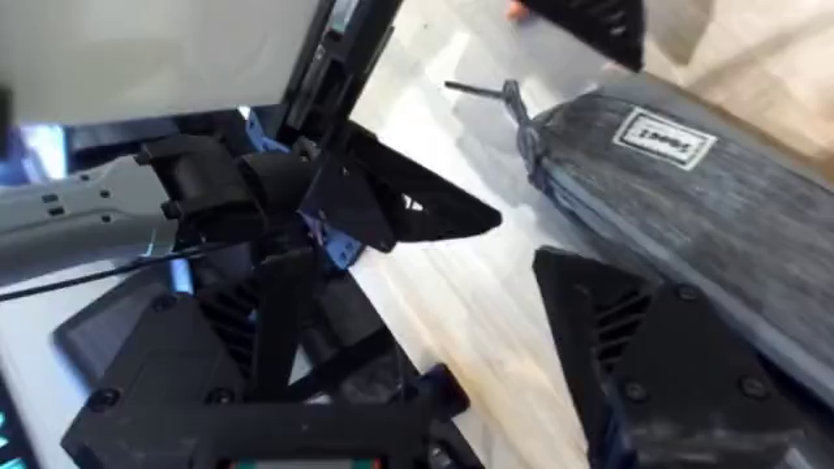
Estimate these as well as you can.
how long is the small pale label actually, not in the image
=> About 36mm.
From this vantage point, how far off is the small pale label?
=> About 205mm.
